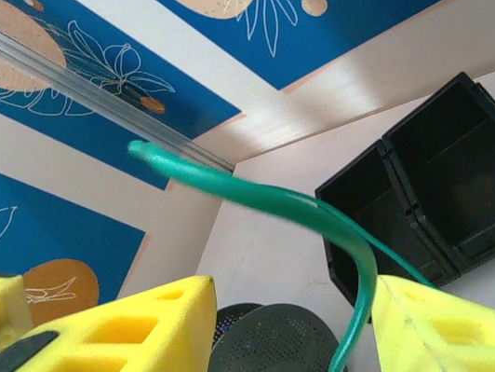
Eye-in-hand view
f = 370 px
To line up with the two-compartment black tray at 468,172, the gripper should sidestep right.
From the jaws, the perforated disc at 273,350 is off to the left as seen in the photo.
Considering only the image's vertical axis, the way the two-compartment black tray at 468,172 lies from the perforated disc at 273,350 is up.
